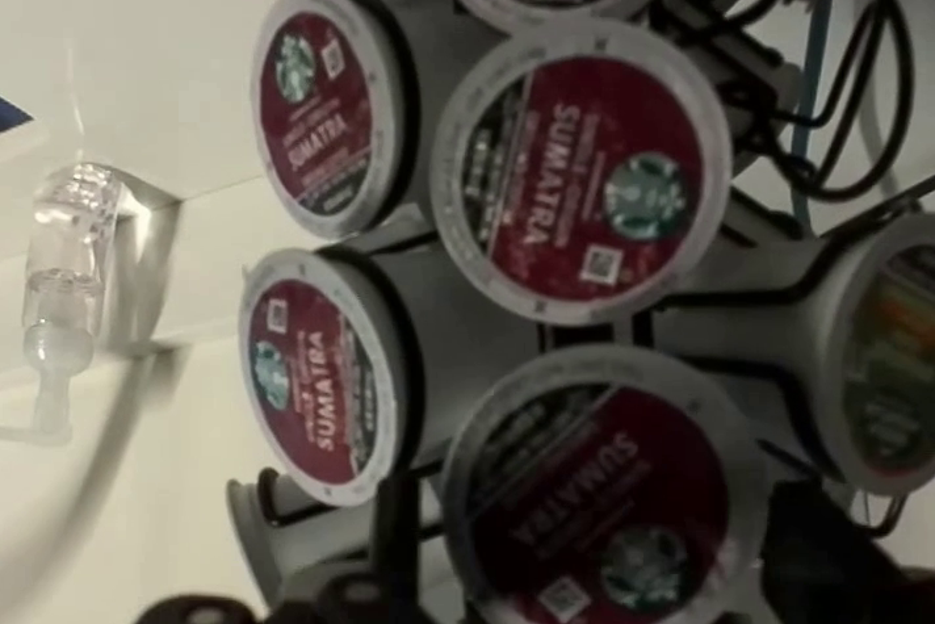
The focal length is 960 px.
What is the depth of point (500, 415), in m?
0.147
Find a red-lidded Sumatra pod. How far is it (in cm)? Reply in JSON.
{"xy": [599, 494], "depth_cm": 14.6}
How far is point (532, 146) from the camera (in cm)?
16.0
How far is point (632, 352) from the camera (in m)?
0.144
